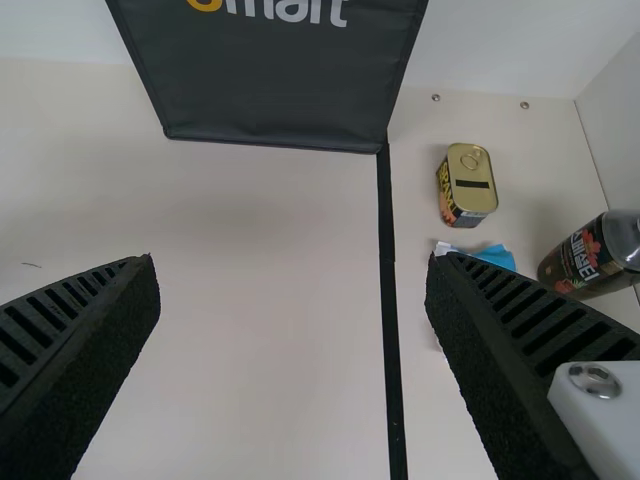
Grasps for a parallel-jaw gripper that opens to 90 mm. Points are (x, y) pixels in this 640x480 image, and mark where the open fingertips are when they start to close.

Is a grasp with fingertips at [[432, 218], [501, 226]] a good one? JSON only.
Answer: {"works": false, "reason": "off_balance"}

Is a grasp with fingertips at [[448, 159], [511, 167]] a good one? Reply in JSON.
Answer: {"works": false, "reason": "finger_hits_object"}

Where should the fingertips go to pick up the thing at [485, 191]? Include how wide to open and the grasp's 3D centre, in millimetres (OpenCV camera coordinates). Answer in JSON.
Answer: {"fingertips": [[431, 204], [499, 209]], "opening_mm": 88, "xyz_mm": [183, -41, 495]}

